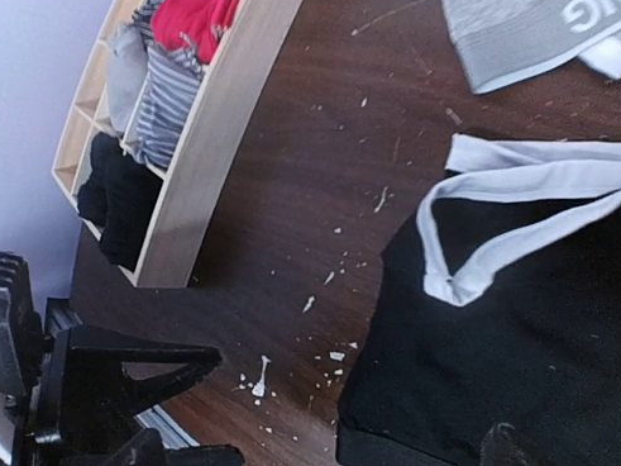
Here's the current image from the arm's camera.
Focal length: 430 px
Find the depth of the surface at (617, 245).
0.158 metres.

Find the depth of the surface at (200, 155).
0.301 metres.

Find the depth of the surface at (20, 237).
0.488 metres.

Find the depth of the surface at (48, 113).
0.466 metres.

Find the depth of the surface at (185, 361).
0.217 metres.

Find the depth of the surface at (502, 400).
0.184 metres.

